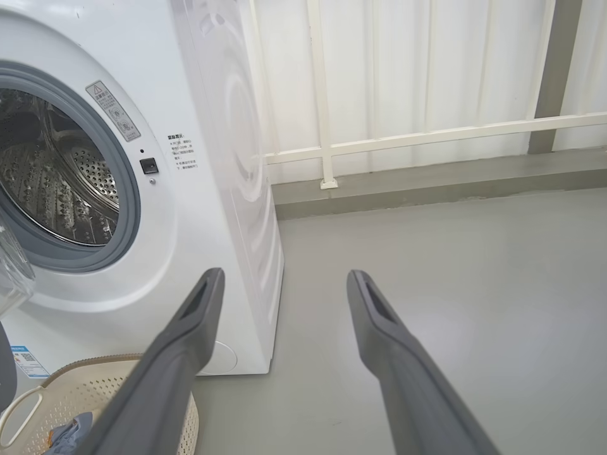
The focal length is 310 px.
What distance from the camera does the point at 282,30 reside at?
1.017 metres

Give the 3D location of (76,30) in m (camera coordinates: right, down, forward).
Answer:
(-0.253, -0.221, 0.321)

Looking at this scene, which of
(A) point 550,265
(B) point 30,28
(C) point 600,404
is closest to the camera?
(B) point 30,28

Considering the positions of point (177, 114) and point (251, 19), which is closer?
point (177, 114)

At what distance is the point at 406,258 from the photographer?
0.917 meters

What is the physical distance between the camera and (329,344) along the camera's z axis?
0.677 meters

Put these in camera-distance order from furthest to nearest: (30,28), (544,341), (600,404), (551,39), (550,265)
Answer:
(551,39), (550,265), (544,341), (600,404), (30,28)

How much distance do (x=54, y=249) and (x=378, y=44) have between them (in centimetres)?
106.1

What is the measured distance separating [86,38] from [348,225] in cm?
92.6

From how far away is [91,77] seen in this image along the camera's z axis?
0.355 meters

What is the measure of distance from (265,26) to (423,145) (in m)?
0.709

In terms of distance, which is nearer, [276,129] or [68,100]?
[68,100]

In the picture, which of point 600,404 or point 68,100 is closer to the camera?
point 68,100

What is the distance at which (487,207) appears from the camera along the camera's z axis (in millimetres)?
1115

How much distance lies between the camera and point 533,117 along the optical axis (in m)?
1.089

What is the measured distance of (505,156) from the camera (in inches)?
49.25

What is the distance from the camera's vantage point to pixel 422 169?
128.3 centimetres

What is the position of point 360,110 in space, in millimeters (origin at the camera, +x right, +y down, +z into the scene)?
(199, -414, 1139)

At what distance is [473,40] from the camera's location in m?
1.004

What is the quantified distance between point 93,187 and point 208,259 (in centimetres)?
38.4

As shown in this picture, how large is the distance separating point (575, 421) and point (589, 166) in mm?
952

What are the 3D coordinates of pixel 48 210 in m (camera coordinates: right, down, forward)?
(-0.483, -0.032, 0.548)

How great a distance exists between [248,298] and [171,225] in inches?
6.66
